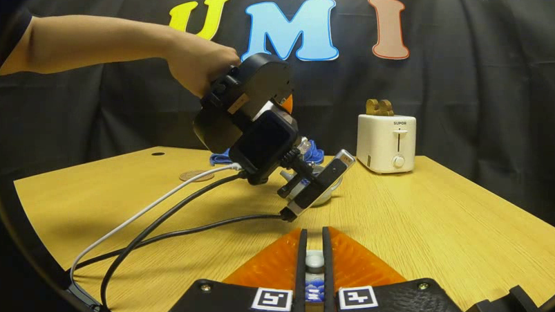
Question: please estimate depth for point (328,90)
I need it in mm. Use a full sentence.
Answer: The range from the camera to point (328,90) is 706 millimeters.

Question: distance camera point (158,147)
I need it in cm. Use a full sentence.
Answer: Point (158,147) appears at a camera distance of 90.5 centimeters.

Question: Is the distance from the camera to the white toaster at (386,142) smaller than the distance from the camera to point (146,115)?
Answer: Yep.

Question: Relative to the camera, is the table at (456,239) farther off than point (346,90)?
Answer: Nope.

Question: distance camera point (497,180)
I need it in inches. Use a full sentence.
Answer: Point (497,180) appears at a camera distance of 17.6 inches.

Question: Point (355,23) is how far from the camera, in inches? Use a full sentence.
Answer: In camera coordinates, point (355,23) has a depth of 24.6 inches.

